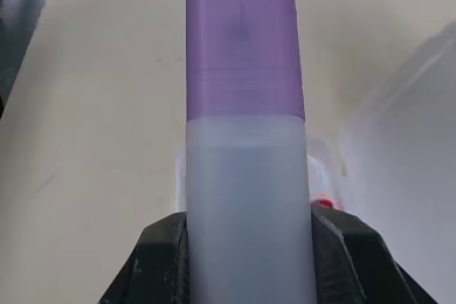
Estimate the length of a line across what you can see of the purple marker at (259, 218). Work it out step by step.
True span ~ 2.4 cm
Opposite edges: (187, 219), (310, 218)
Span in the image = sqrt((310 - 187)**2 + (219 - 218)**2) = 123 px
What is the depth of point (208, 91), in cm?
9.2
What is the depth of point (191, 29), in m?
0.096
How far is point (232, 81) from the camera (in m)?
0.092
